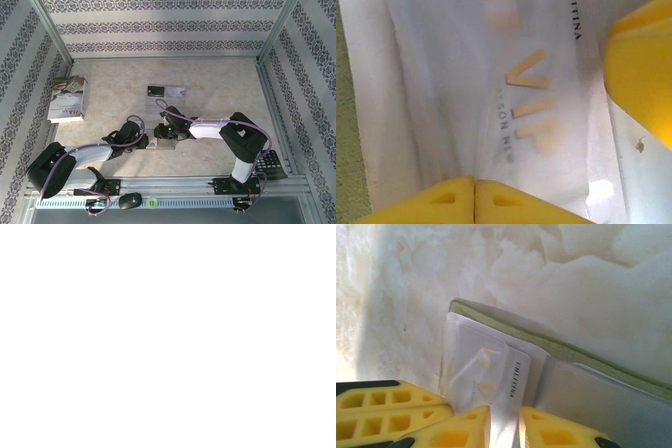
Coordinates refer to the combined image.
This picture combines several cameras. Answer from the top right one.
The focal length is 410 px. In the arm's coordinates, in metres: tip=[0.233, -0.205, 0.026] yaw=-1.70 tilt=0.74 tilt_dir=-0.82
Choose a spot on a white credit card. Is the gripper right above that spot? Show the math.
White credit card: pixel (505, 63)
Spot straight below the gripper: (448, 188)
Offset right in the picture ≈ 0.010 m
Offset up in the picture ≈ 0.032 m
Picture right, in the arm's axes = (cos(yaw), sin(yaw)) = (cos(-1.70), sin(-1.70)) = (-0.129, -0.992)
Picture up, in the arm's axes = (-sin(yaw), cos(yaw)) = (0.992, -0.129)
Move = offset right × picture right + offset up × picture up = 0.010 × (-0.129, -0.992) + 0.032 × (0.992, -0.129) = (0.030, -0.014) m
Target = tip + move = (0.233, -0.205) + (0.030, -0.014) = (0.263, -0.219) m
Length of the move = √(0.030² + (-0.014)²) = 0.033 m
Lined up (within 0.02 m)? 0.033 ≥ 0.02, so no
